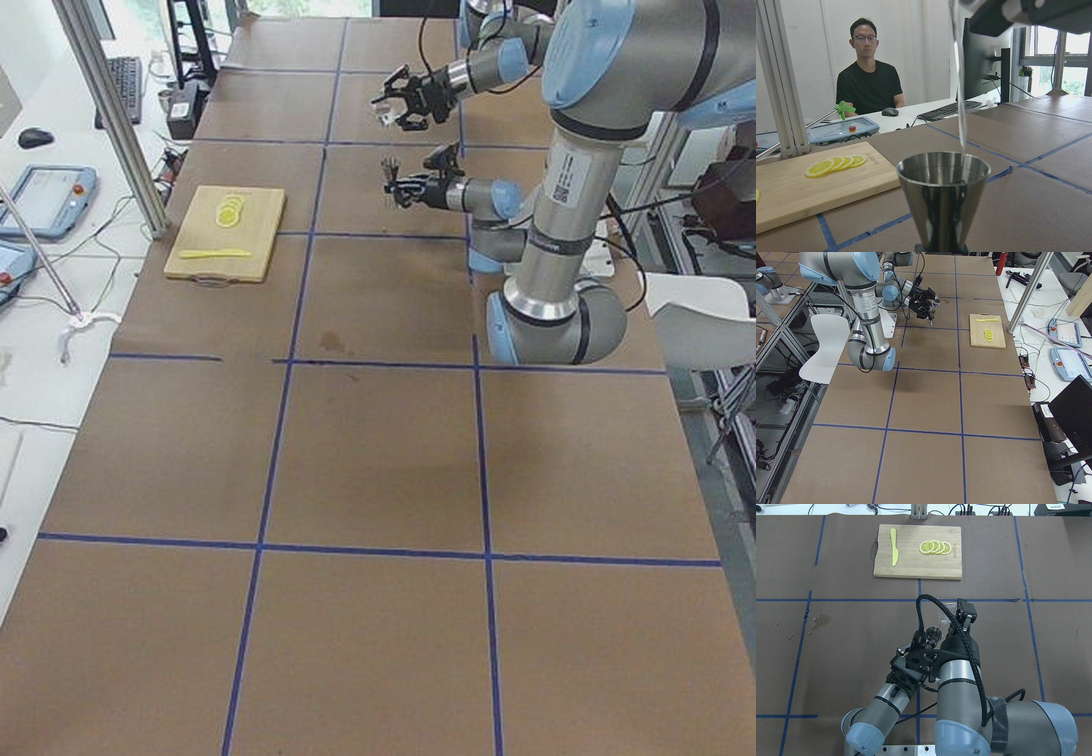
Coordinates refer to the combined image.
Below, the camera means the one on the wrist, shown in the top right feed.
What is the depth value of the person at (869, 79)?
(A) 2730 millimeters
(B) 1745 millimeters
(B) 1745 millimeters
I'd like to know which is nearer the camera: the surface at (847, 186) or the surface at (1074, 26).
(A) the surface at (1074, 26)
(B) the surface at (847, 186)
(A) the surface at (1074, 26)
Is it the case that the jigger at (943, 197) is closer to the camera than the surface at (845, 84)?
(A) Yes
(B) No
(A) Yes
Seen from the camera, which is farther off, the surface at (894, 133) or the surface at (758, 241)?
(A) the surface at (758, 241)
(B) the surface at (894, 133)
(B) the surface at (894, 133)
Checking: how far is the surface at (786, 98) from my camera right now?
(A) 576 millimeters
(B) 119 millimeters
(C) 262 millimeters
(A) 576 millimeters
